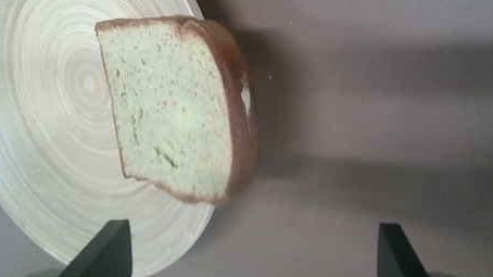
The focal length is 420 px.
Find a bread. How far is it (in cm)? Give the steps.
Pixel: (176, 68)
Endpoints: (166, 18), (201, 200)
Apparent span = √((201 - 166)² + (200 - 18)²) = 185 px
Actual span ≈ 10.3 cm
Distance from the camera = focal length × actual span / apparent span = 420 × 10.3 / 185 = 23.4 cm
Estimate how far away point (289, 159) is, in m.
0.284
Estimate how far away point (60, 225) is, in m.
0.364
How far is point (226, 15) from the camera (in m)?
0.283
